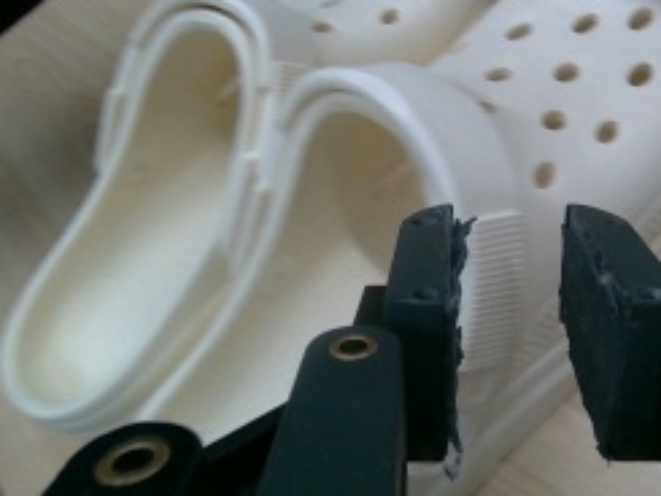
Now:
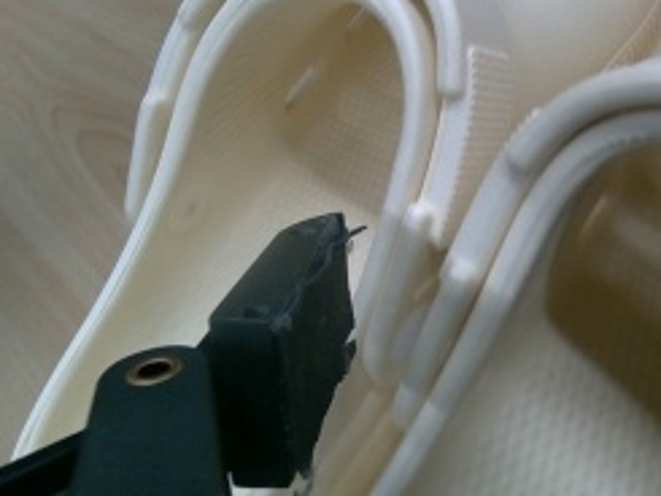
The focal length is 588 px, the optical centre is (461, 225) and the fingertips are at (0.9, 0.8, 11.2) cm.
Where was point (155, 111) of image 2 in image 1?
[118, 101]
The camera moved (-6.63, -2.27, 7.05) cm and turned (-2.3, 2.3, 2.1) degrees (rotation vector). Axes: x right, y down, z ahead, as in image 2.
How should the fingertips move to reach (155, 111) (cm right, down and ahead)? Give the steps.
In image 1: (118, 101)
Lens distortion: small
Corrected for the turn = (118, 101) rotated by (2.3, -2.3, -2.1) degrees = (77, 86)
Shift in x = 77 - 155 = -78 px
Pixels from centre = 77 - 461 = -384 px
Depth = (focal length · move right - pixels from centre · move ahead) / shift = (588 · (-6.63) - (-384) · 7.05) / (-78) = (-3898.44 - (-2707.2)) / (-78) = -1191.24 / (-78) = 15.3 cm
Right of the camera = (x - centre x) · depth / focal length = (155 - 461) · 15.3 / 588 = -8.0 cm
Down from the camera = (y - centre y) · depth / focal length = (111 - 225) · 15.3 / 588 = -3.0 cm
From the fingertips = (right, down, depth) - fingertips = (-8.0, -3.0, 15.3) - (0.9, 0.8, 11.2) = (-8.9, -3.8, 4.1) cm
Between the fingers? no
